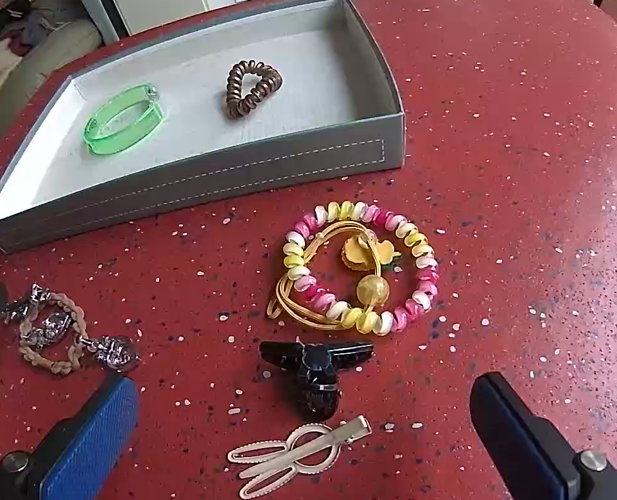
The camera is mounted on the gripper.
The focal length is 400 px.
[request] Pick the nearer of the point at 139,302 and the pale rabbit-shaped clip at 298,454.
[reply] The pale rabbit-shaped clip at 298,454 is nearer the lens.
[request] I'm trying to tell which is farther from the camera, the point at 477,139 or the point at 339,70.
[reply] The point at 339,70 is further away.
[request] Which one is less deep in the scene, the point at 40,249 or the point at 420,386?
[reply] Should be the point at 420,386.
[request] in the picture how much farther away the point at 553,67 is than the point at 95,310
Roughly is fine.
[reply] The point at 553,67 is farther by 6 cm.
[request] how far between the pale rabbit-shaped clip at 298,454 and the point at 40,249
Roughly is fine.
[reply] ~22 cm
